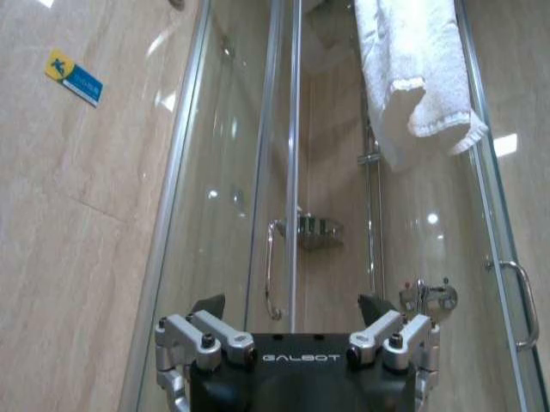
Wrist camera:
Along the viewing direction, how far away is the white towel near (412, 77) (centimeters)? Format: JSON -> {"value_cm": 45.3}
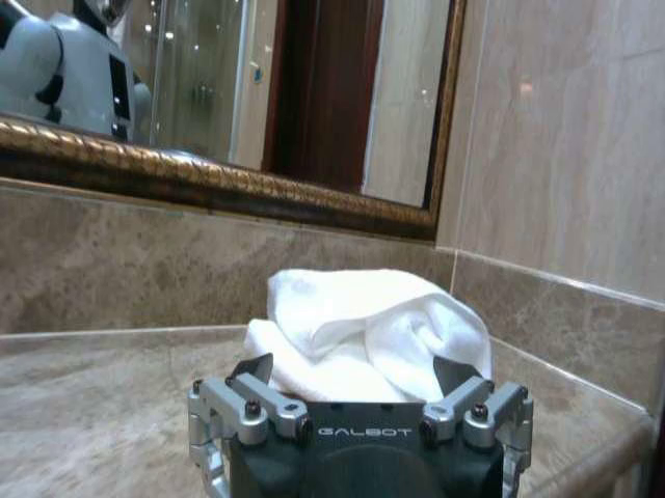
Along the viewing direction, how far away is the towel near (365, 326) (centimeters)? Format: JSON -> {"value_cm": 36.5}
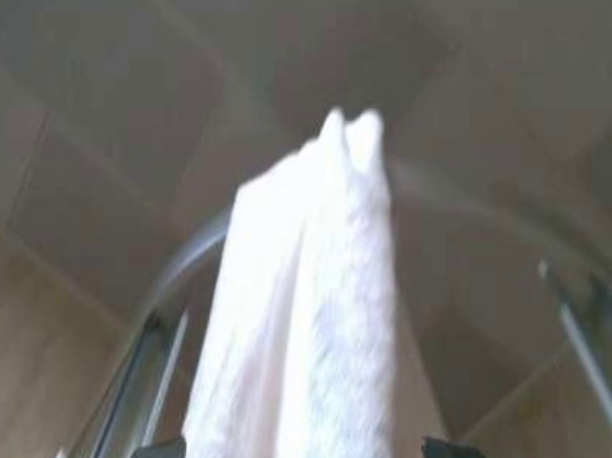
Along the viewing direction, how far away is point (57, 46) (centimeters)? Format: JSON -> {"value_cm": 98.3}
